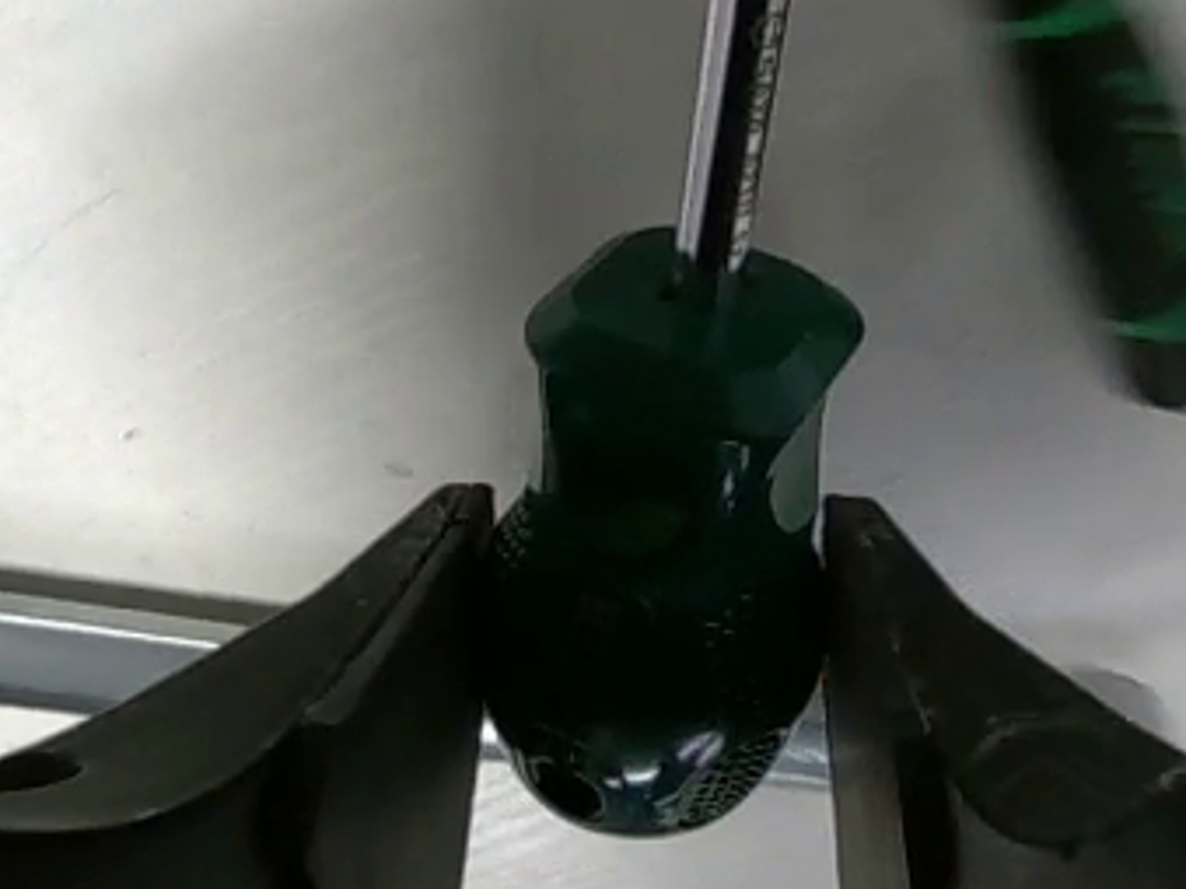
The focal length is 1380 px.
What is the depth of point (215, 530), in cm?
16.9
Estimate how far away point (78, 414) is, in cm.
15.6
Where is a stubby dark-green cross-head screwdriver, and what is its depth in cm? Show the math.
Location: (659, 600)
Edge pixels: (540, 301), (859, 338)
Span in pixels = √((859 - 540)² + (338 - 301)²) = 321 px
Real span ≈ 2.9 cm
Distance from the camera = focal length · real span / span in pixels = 1380 · 2.9 / 321 = 12.5 cm
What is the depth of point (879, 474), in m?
0.171
